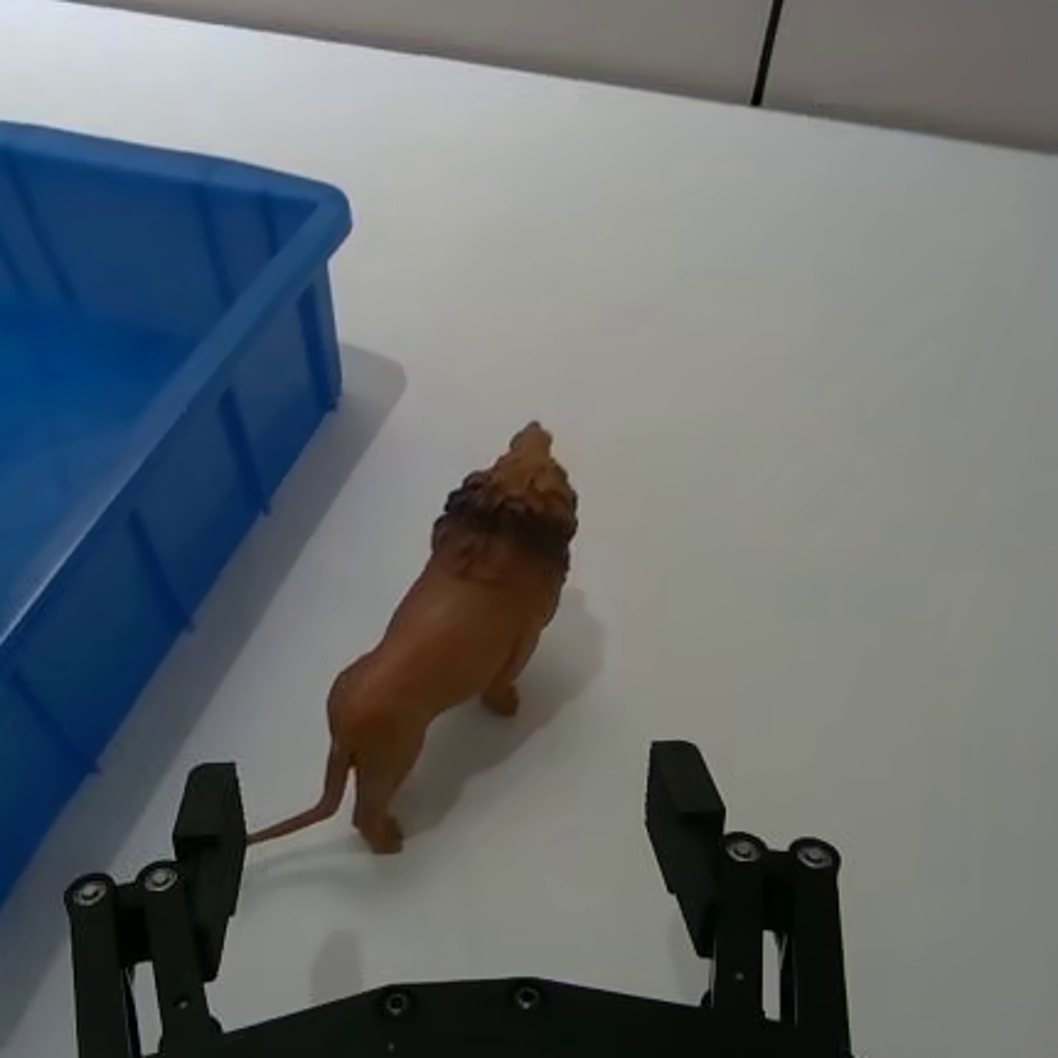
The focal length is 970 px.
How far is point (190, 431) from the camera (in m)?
0.253
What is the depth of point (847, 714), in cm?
25.7
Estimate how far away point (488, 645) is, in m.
0.226
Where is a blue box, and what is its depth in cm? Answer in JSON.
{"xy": [129, 153], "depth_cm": 31.2}
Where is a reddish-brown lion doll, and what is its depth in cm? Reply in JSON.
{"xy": [446, 638], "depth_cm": 22.3}
